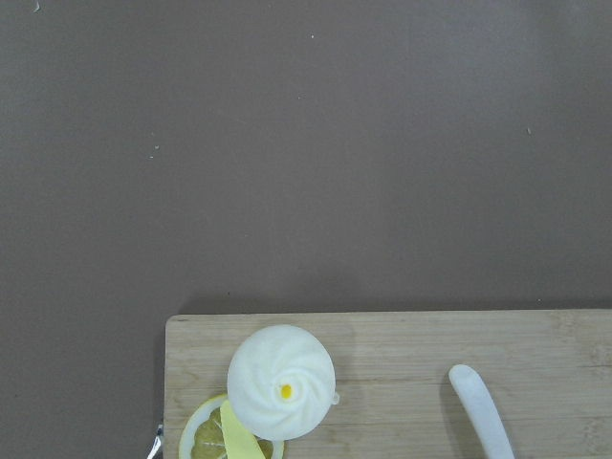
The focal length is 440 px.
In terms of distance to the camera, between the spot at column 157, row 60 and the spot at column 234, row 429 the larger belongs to the spot at column 157, row 60.
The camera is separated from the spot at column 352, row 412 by 264 mm.
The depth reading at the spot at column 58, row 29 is 291 mm.
